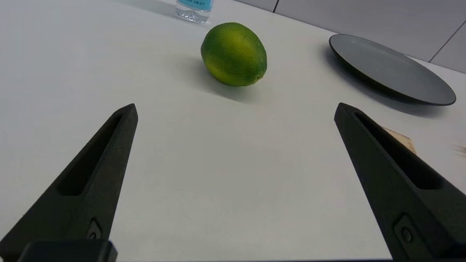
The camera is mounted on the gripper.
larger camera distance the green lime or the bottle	the bottle
